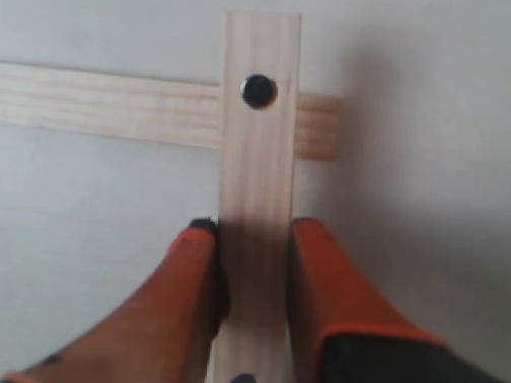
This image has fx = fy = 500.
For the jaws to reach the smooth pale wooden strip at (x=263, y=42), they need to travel 0cm right, 5cm up and 0cm back.
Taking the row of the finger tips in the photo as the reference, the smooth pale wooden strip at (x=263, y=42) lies above it.
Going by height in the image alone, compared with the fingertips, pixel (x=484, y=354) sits lower.
